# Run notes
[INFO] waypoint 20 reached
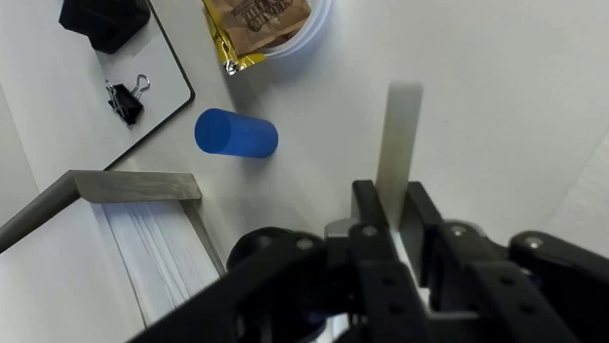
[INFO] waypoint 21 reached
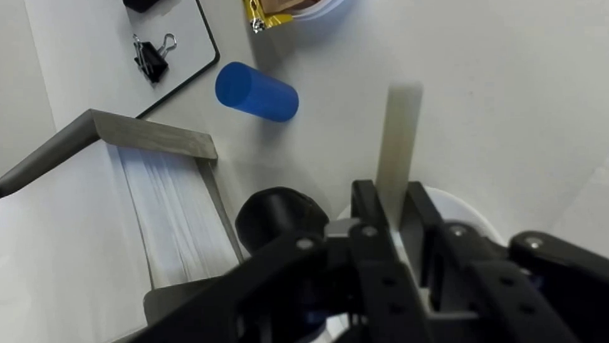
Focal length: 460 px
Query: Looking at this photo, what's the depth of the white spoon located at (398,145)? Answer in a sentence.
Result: Measured from the camera, the white spoon located at (398,145) is 16 cm away.
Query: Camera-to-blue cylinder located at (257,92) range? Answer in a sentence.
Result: Along the camera's viewing axis, the blue cylinder located at (257,92) is 30 cm out.
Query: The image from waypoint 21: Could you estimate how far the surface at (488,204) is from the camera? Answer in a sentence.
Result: The distance between the lens and the surface at (488,204) is 27 cm.
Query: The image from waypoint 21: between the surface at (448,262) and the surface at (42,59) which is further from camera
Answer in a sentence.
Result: Looking at the surface at (448,262) and the surface at (42,59), the one further back is the surface at (42,59).
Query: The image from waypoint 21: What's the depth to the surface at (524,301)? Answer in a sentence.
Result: The surface at (524,301) appears at a camera distance of 9 cm.
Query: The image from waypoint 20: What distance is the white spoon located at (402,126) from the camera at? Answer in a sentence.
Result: The estimated depth of the white spoon located at (402,126) from the camera is 16 cm.
